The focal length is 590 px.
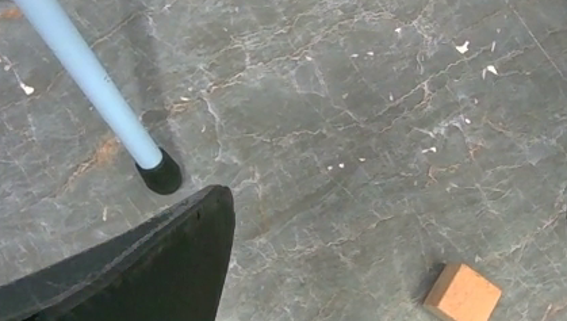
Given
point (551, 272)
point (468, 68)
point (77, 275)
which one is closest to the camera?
point (77, 275)

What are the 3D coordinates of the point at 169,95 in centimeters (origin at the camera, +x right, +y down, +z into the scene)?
(-6.6, -4.0, 37.0)

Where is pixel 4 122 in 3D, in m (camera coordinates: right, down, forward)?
(-0.152, -0.022, 0.364)

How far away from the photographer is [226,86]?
1.221ft

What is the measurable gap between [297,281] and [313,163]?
0.070m

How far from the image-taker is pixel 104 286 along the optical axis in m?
0.093

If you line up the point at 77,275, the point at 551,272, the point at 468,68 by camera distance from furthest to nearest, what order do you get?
the point at 468,68 → the point at 551,272 → the point at 77,275

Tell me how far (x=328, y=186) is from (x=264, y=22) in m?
0.113

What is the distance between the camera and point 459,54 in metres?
0.383

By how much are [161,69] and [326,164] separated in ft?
0.376

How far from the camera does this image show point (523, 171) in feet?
1.208

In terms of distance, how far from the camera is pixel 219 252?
14.5 centimetres

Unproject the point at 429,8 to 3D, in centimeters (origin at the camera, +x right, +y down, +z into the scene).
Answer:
(10.0, -10.5, 38.8)

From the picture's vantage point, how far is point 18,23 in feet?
1.230

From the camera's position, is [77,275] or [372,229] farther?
[372,229]

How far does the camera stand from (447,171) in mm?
367

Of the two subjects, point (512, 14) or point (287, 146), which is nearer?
point (287, 146)

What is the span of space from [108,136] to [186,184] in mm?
52

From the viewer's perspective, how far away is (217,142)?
365 millimetres

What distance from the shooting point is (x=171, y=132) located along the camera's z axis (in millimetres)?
366

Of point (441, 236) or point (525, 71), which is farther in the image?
point (525, 71)

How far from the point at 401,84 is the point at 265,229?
126 millimetres

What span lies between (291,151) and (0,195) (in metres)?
0.158
